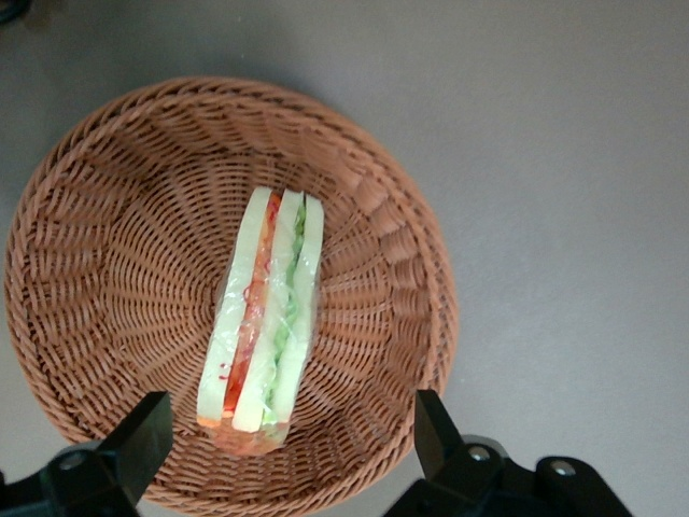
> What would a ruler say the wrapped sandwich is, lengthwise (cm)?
15.6 centimeters
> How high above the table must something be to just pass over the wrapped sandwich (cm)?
13.5 centimeters
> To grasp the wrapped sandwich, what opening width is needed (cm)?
5.1 centimeters
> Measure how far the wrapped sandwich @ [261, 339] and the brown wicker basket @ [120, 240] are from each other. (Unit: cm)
16.2 centimeters
